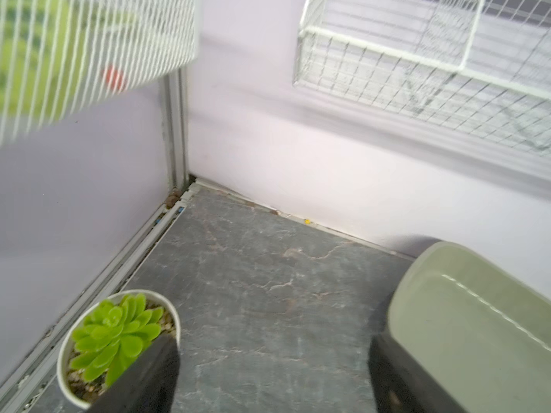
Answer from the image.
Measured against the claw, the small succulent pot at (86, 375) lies left.
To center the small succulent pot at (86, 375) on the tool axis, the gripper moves 5.3in left and 4.2in down.
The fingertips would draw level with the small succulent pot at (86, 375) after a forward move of 2.2in.
